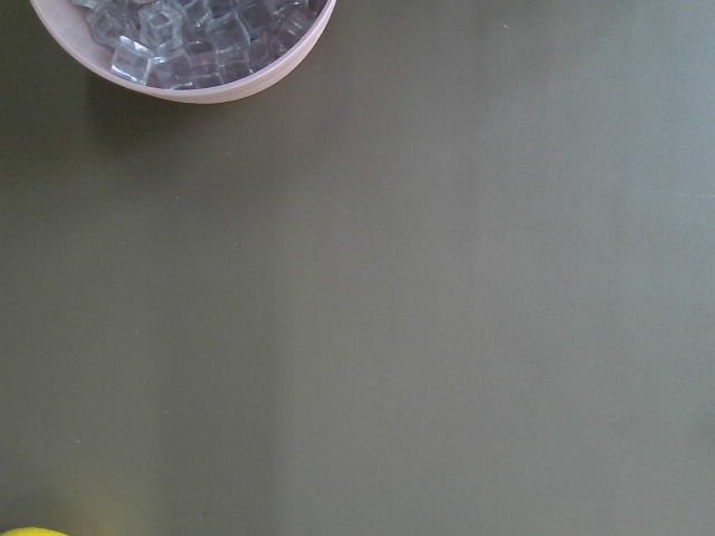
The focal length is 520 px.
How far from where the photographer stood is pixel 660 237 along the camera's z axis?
0.402 meters

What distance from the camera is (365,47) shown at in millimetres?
402

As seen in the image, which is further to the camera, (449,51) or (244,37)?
(449,51)

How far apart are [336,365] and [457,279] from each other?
115 millimetres

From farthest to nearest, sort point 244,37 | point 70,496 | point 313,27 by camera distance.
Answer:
point 70,496
point 244,37
point 313,27

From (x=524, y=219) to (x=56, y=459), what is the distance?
0.408 m

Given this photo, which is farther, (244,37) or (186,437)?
(186,437)

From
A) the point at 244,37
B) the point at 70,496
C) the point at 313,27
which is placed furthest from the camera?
the point at 70,496

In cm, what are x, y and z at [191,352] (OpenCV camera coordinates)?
(-12.9, 6.7, 40.0)

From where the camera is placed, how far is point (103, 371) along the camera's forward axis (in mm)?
399

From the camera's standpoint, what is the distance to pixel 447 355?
401 millimetres

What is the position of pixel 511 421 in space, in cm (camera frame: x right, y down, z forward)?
(11.8, 12.0, 40.1)

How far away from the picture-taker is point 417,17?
40.3cm

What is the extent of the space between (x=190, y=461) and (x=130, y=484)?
50mm

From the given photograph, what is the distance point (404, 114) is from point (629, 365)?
26.2 cm

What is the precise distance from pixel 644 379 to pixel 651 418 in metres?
0.031

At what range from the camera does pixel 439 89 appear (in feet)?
1.320

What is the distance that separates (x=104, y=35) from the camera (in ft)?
1.112

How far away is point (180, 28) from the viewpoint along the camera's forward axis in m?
0.345

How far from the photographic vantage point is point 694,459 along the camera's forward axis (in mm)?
401

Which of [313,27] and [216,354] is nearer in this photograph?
[313,27]

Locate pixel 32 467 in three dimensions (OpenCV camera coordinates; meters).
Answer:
(-0.252, 0.156, 0.398)

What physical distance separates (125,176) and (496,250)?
293 mm
